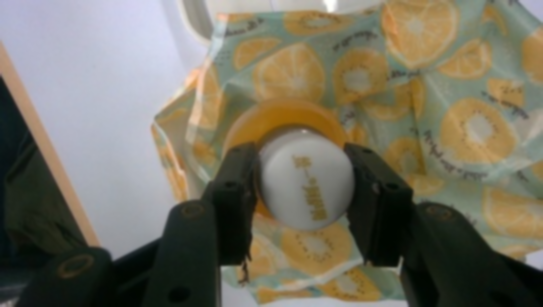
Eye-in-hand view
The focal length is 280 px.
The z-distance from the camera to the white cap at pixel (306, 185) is 89 mm.
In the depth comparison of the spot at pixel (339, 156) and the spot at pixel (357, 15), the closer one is the spot at pixel (339, 156).
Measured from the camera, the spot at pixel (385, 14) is 189 mm away.
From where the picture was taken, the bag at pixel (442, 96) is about 200 mm away.
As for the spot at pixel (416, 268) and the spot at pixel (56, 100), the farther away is the spot at pixel (56, 100).
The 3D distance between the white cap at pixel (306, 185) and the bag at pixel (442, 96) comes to 166 mm.
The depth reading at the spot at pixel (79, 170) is 240 mm.
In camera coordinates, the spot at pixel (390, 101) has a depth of 233 mm.
